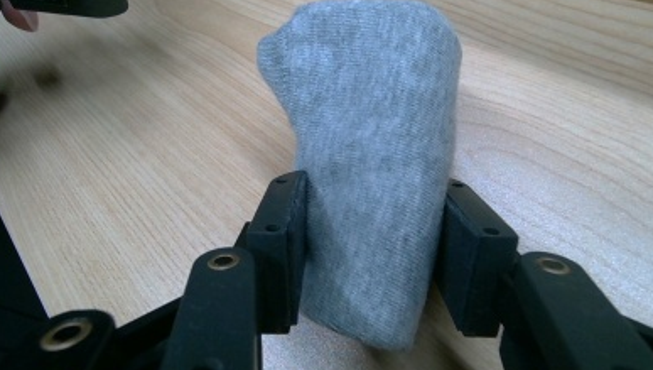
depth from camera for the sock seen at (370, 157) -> 0.081 m.
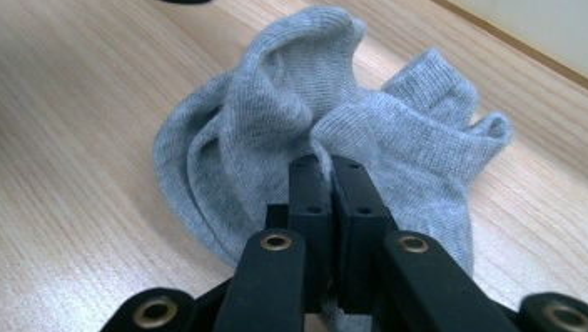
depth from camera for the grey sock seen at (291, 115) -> 0.092 m.
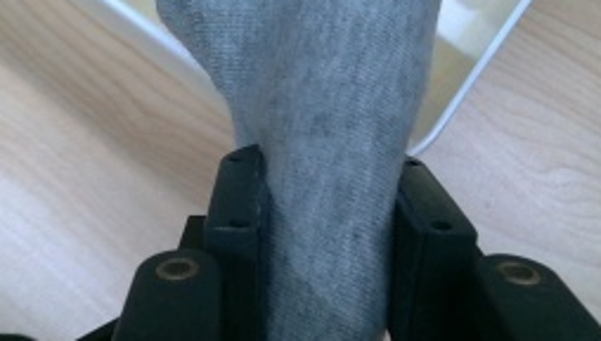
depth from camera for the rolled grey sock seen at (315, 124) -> 0.083 m.
